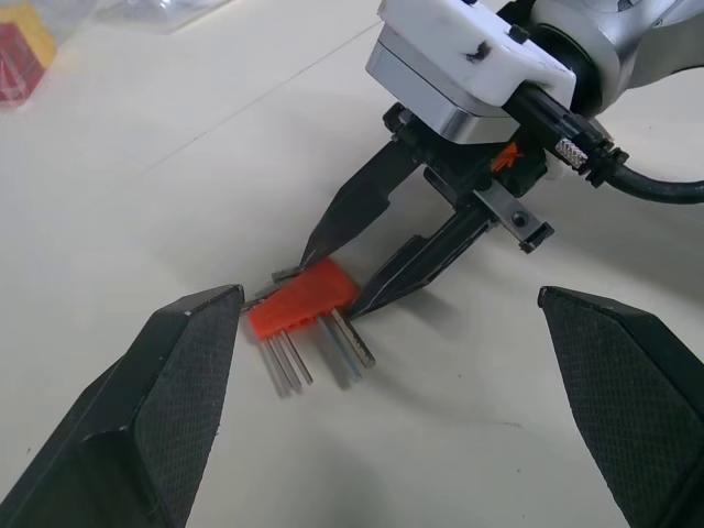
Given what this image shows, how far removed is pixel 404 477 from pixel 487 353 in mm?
55

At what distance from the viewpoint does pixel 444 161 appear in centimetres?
15.4

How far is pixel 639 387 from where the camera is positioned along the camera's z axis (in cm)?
6.9

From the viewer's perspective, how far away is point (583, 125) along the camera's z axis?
113mm

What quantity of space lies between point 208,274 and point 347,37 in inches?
9.59

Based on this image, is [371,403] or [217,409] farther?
[371,403]

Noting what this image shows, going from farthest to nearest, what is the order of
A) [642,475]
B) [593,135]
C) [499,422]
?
[499,422]
[593,135]
[642,475]

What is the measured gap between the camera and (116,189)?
251 millimetres

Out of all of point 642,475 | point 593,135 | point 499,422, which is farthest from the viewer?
point 499,422

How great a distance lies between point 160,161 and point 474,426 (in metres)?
0.228

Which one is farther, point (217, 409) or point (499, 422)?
point (499, 422)

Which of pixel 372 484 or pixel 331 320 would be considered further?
pixel 331 320

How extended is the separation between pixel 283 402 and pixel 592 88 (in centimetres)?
15.2

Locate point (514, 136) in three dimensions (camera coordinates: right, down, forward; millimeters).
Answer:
(53, -42, 145)

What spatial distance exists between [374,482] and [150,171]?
0.214 metres

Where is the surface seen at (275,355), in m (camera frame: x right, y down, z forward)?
(-0.031, 0.037, 0.173)

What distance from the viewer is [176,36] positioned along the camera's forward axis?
1.221 ft

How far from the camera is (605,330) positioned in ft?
0.256

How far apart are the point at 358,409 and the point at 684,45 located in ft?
0.538

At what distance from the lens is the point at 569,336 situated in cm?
9.1

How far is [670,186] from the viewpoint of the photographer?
122 mm

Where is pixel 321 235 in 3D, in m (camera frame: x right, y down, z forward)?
(-0.014, -0.012, 0.189)

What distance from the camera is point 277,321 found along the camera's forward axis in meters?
0.182
